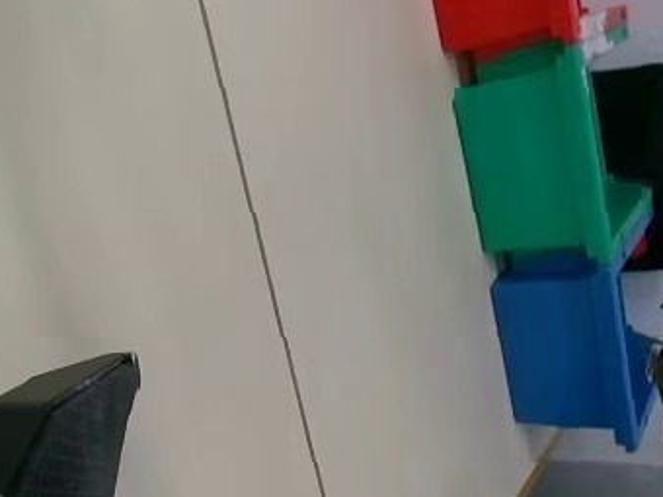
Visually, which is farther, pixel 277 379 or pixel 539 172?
pixel 539 172

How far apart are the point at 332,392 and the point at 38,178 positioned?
0.562ft

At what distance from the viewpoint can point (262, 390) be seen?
0.295m

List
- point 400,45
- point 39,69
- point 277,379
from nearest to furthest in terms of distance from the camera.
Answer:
point 39,69 < point 277,379 < point 400,45

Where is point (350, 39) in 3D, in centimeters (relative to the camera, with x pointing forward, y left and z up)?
(37.9, -0.9, 10.0)

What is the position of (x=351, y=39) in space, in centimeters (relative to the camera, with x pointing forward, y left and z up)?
(38.1, -1.0, 10.1)

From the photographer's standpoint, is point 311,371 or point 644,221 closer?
point 311,371

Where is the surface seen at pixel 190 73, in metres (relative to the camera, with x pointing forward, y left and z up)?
(0.276, 0.050, 0.062)

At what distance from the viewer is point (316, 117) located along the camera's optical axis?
13.60 inches

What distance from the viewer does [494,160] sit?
1.563 feet

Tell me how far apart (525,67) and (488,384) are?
200mm

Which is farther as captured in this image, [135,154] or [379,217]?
[379,217]

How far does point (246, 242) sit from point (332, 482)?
117mm

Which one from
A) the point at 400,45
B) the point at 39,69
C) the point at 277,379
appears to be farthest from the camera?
the point at 400,45

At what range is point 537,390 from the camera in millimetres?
517

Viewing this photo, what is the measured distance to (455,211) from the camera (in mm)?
473

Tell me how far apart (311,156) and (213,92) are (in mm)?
66

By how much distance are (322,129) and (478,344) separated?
0.207 m

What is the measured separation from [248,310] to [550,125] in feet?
0.789

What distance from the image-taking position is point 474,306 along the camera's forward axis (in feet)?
1.602

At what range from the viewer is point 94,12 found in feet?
0.781

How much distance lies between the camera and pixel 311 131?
0.341m

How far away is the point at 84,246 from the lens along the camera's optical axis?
0.742ft
